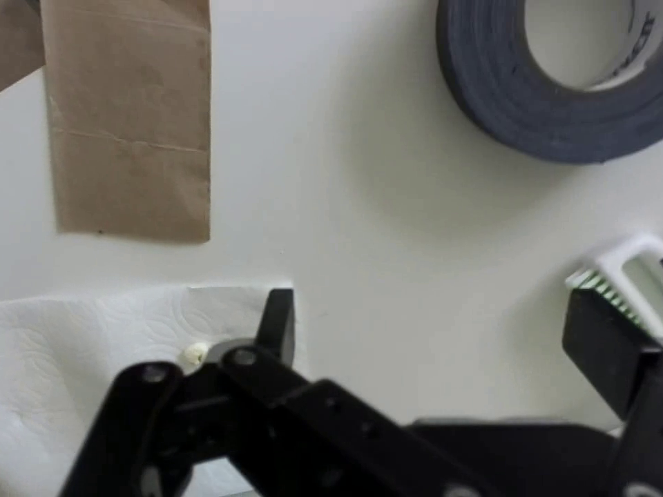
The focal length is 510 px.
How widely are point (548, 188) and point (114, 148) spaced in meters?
0.29

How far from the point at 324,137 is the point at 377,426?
26.6 centimetres

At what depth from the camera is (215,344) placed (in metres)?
0.38

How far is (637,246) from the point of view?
1.096ft

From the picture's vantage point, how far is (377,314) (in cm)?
37.0

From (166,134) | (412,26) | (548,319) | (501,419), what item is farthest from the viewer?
(501,419)

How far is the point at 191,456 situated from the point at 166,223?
263 mm

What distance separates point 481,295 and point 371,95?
0.16m

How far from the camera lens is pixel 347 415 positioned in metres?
0.09

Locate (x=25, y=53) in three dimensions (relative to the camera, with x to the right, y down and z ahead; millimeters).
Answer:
(-633, -404, 1053)

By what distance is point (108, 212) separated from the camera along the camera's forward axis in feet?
1.16

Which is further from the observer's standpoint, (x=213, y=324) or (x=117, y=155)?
(x=213, y=324)

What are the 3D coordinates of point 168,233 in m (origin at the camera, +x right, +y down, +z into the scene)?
(-0.114, -0.010, 0.355)

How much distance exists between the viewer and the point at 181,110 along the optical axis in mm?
328

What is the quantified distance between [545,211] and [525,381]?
132mm

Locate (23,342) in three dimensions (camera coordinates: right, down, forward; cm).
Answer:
(-23.7, 7.3, 39.1)

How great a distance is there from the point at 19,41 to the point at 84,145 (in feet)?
3.03

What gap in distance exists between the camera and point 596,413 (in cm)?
38.6

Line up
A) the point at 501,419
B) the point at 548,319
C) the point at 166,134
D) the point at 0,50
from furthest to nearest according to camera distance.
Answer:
the point at 0,50 → the point at 501,419 → the point at 548,319 → the point at 166,134

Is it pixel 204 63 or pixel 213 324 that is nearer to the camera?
pixel 204 63

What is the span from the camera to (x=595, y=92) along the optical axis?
27.1cm

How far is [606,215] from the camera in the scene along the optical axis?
0.34 metres

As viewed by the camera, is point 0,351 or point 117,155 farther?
point 0,351
